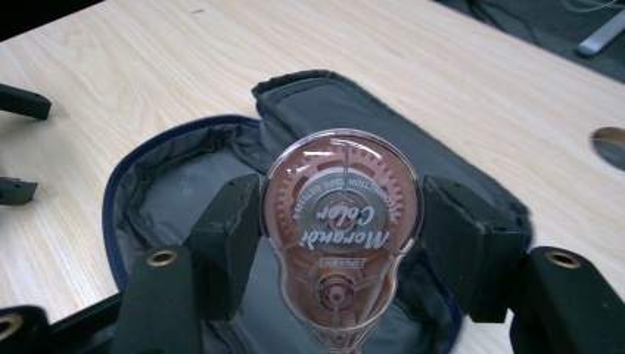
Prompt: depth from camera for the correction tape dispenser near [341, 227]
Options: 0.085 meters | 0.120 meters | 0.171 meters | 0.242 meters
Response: 0.085 meters

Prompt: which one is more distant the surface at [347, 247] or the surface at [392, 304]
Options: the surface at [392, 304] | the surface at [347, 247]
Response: the surface at [392, 304]

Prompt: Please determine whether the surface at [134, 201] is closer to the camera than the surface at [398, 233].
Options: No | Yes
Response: No

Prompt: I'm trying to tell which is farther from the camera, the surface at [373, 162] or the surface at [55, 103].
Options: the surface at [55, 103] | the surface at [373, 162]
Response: the surface at [55, 103]

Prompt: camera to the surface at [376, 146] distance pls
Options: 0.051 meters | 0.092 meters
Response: 0.092 meters

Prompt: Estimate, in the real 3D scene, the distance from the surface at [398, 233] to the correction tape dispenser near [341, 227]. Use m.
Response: 0.016 meters

